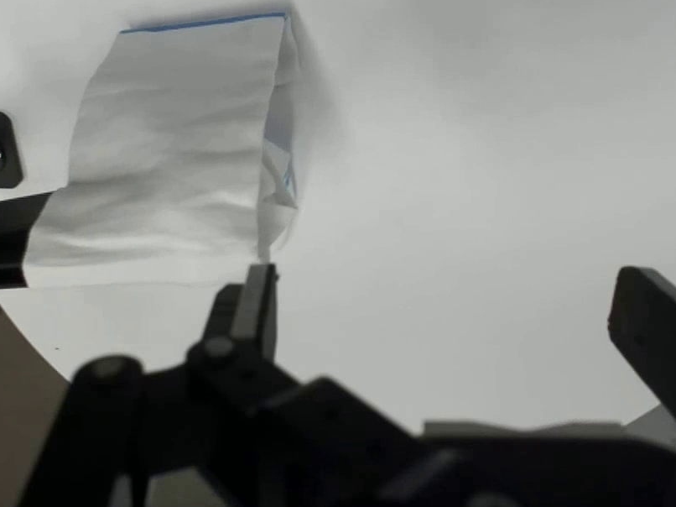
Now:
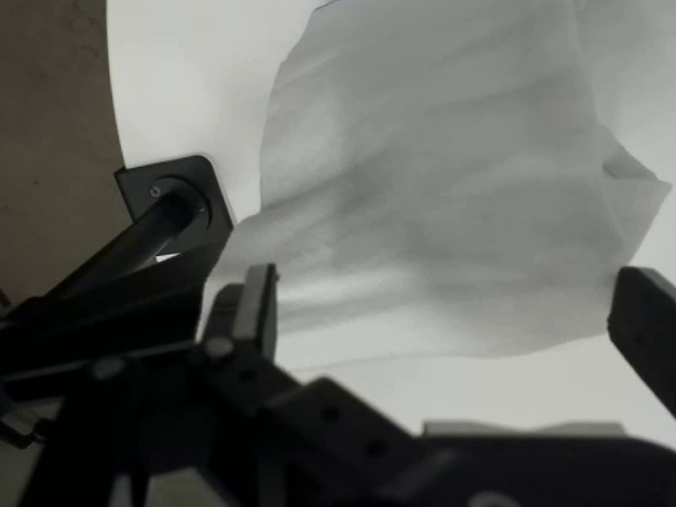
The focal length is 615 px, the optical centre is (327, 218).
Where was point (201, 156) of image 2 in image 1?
[2, 112]
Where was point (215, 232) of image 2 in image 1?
[7, 175]
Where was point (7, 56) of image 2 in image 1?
out of view
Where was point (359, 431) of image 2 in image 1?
on the gripper
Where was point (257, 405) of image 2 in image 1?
on the gripper
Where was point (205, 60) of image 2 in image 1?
[20, 39]
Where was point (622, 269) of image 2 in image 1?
on the gripper
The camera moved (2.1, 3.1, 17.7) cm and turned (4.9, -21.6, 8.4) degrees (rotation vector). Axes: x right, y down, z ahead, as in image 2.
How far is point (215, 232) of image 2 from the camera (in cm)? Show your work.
Same point in image 1: (7, 175)
Lens distortion: small
With the camera's turn undone = (7, 175) rotated by (-4.9, 21.6, -8.4) degrees = (264, 256)
Shift in x = 264 - 215 = 49 px
Pixels from centre = 264 - 327 = -63 px
Depth = (focal length × move right - pixels from centre × move ahead) / shift = (615 × 2.1 - (-63) × 17.7) / 49 = (1291.5 - (-1115.1)) / 49 = 2406.6 / 49 = 49.1 cm
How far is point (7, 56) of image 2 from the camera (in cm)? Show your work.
Same point in image 1: out of view, so can't triangulate
Depth ≈ 136.0 cm
